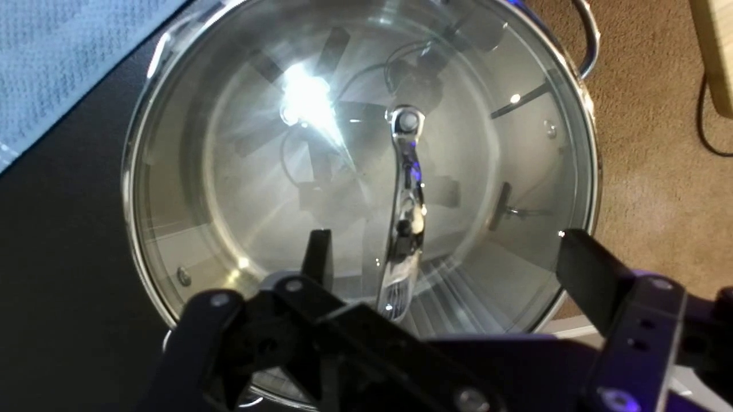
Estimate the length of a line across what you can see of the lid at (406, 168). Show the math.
Real size ≈ 23.6 cm
Endpoints: (129, 168), (596, 168)
Size in pixels = 596 − 129 = 467 px
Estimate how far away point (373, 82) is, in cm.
31.0
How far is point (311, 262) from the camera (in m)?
0.131
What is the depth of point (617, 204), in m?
1.242
